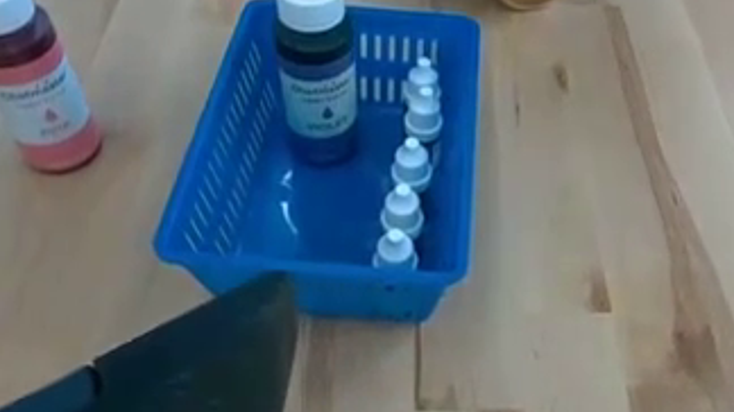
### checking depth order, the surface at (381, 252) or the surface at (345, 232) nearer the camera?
the surface at (381, 252)

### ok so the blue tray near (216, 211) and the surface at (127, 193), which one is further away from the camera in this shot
the surface at (127, 193)

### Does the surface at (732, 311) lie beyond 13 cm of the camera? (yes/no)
yes

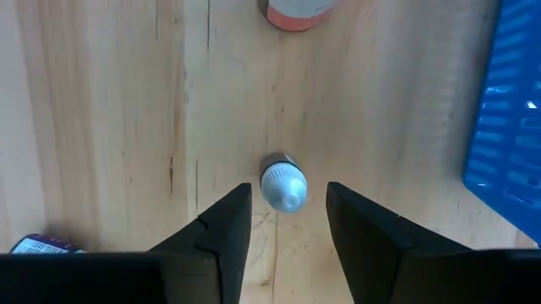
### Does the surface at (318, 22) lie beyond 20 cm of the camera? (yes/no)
no

